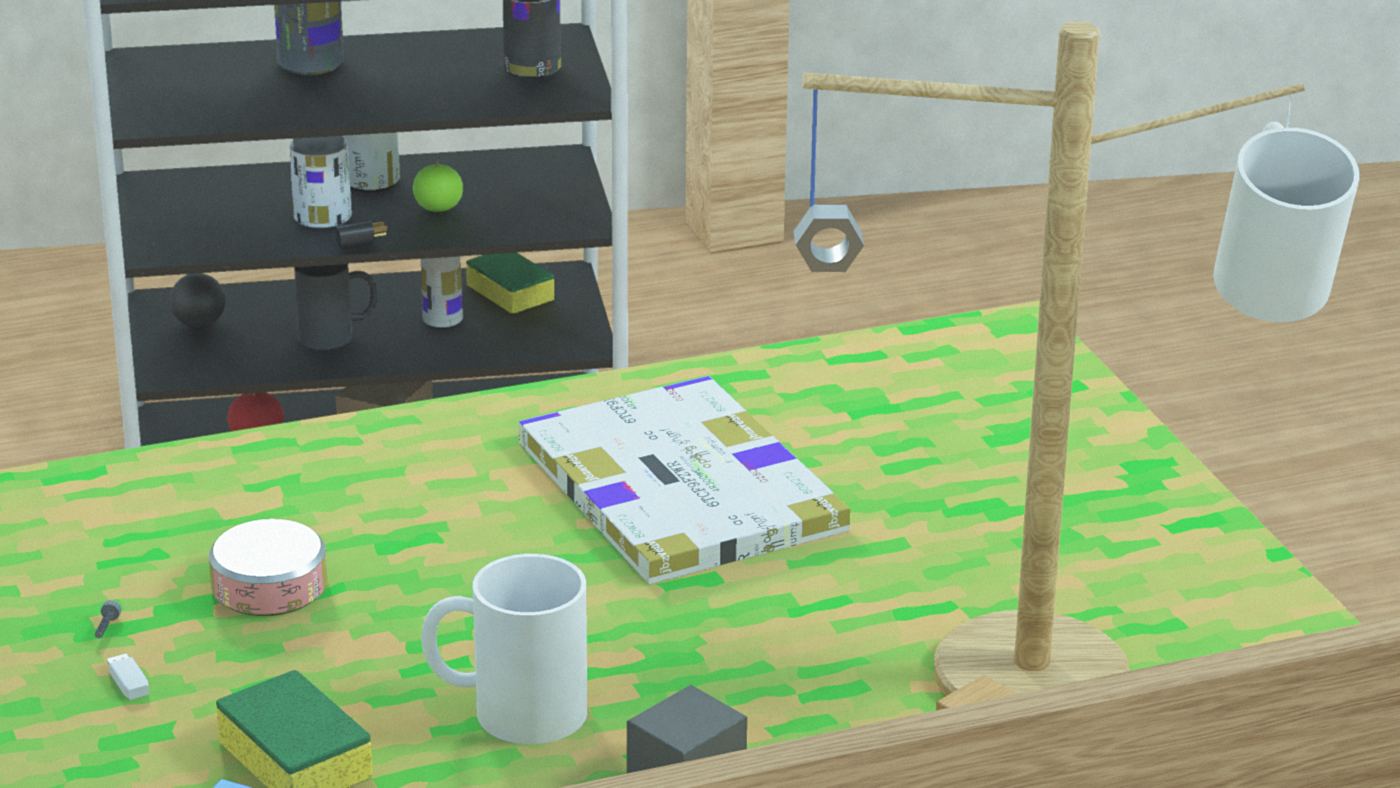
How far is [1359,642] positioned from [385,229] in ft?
8.08

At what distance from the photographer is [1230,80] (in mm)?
4900

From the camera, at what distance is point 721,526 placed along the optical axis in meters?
2.29

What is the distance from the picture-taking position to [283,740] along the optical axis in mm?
2016

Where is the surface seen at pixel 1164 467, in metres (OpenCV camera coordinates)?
(0.367, 0.058, 2.409)

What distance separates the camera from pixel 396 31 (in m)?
4.62

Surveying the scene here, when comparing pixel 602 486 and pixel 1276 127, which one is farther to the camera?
pixel 602 486

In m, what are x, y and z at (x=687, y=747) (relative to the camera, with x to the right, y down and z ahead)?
(-0.008, 0.231, 1.990)

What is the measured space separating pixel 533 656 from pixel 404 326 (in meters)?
2.07

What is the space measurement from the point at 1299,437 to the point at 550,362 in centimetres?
105.6

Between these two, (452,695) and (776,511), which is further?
(776,511)

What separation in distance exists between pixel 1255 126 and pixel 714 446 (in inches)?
108.30

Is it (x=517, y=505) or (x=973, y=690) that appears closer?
(x=973, y=690)

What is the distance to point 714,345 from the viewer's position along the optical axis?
14.563 feet

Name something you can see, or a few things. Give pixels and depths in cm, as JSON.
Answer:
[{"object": "mug", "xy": [522, 647], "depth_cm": 203.7}, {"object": "box", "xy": [683, 731], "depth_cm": 200.5}]

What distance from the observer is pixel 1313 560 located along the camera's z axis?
3940 millimetres

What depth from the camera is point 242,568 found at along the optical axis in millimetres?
2202

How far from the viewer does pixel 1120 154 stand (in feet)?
16.18
